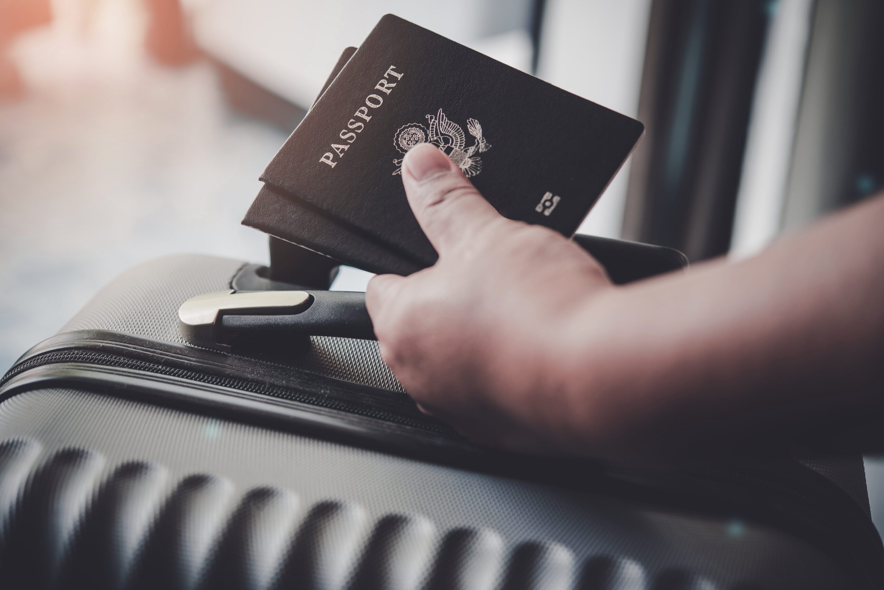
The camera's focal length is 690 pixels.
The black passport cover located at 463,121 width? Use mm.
98 millimeters
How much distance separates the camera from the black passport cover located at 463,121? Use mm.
299 millimeters
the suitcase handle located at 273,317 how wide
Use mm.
25 millimeters
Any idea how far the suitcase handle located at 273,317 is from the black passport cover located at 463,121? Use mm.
120 millimeters
